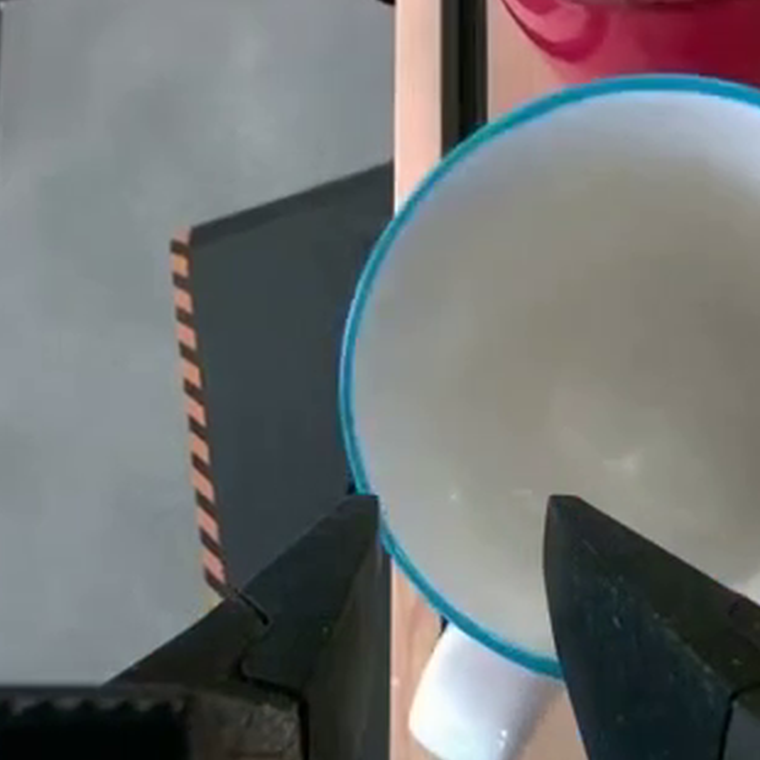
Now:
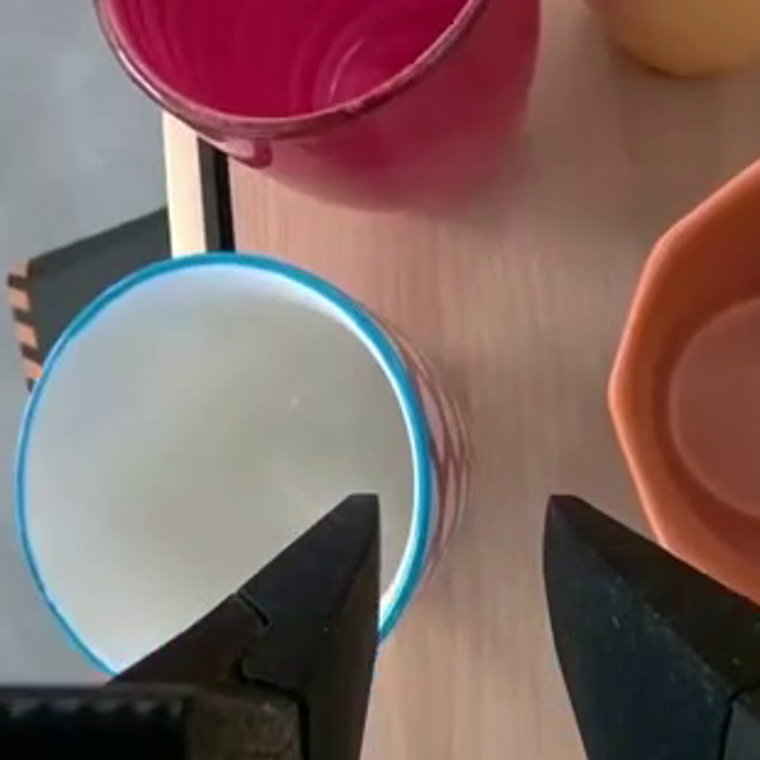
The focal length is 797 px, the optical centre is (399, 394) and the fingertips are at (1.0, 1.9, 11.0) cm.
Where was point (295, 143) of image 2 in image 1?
[660, 20]
